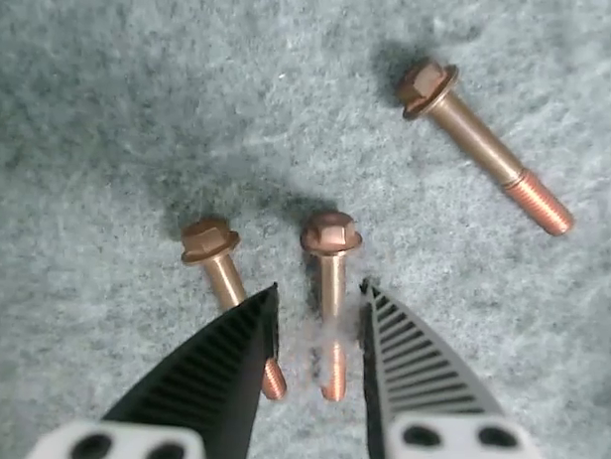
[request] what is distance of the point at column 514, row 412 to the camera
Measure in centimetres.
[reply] Depth: 18.0 cm.
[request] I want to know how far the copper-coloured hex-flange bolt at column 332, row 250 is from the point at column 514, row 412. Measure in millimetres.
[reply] Approximately 104 mm.
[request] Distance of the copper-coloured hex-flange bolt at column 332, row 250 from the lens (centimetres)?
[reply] Depth: 15.0 cm.
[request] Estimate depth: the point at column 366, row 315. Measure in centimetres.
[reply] The camera is 11.0 cm from the point at column 366, row 315.
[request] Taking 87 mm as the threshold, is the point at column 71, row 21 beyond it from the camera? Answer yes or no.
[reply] yes
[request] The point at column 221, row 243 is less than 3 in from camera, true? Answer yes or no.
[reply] no
